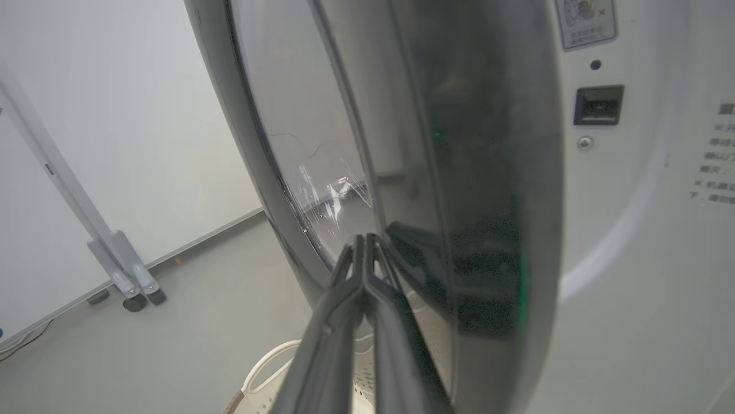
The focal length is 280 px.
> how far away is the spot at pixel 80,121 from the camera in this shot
Approx. 82.2 cm.
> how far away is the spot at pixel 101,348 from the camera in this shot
Approx. 72.9 cm.
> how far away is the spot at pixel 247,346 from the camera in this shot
Approx. 64.2 cm.
